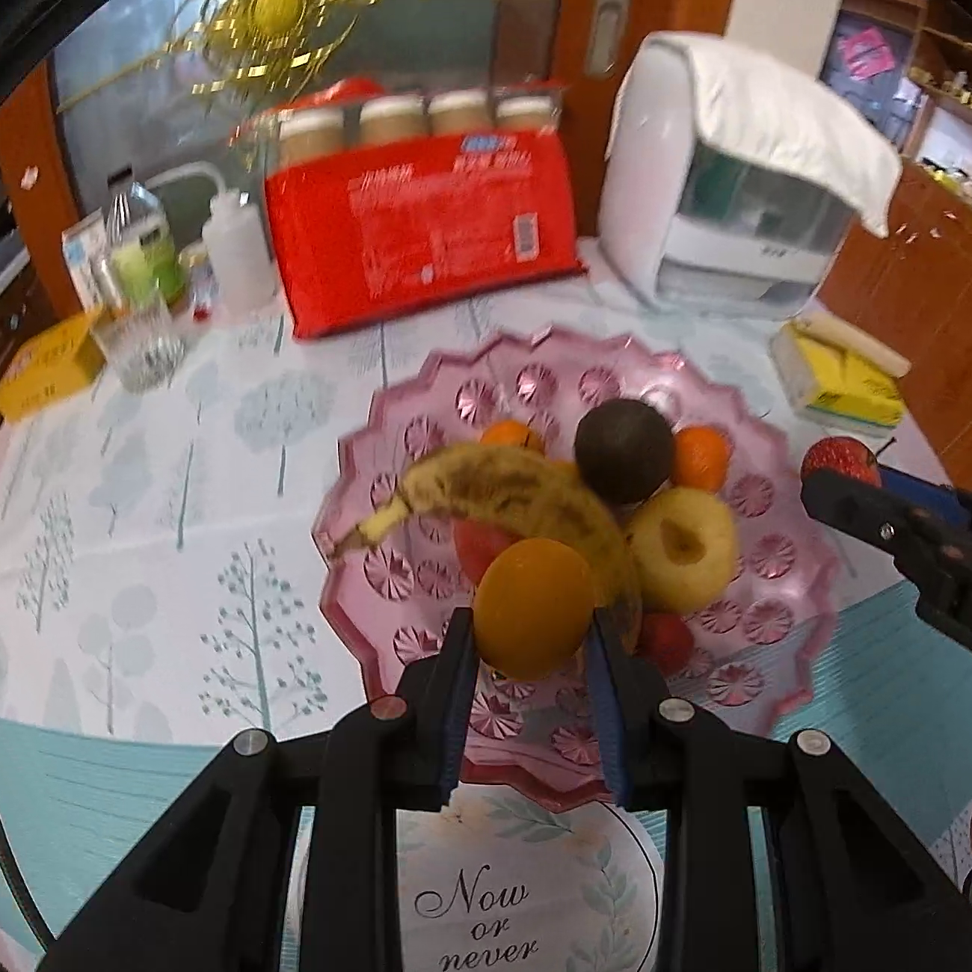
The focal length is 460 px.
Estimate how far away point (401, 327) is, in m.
0.381
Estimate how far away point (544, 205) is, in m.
0.363
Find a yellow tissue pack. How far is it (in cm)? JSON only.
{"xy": [841, 374], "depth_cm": 34.5}
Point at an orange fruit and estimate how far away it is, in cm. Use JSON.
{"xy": [534, 606], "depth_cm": 10.4}
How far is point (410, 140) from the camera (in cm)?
27.4
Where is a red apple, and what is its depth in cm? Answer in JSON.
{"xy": [837, 456], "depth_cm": 13.8}
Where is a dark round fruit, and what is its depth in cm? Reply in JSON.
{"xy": [624, 452], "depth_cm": 23.2}
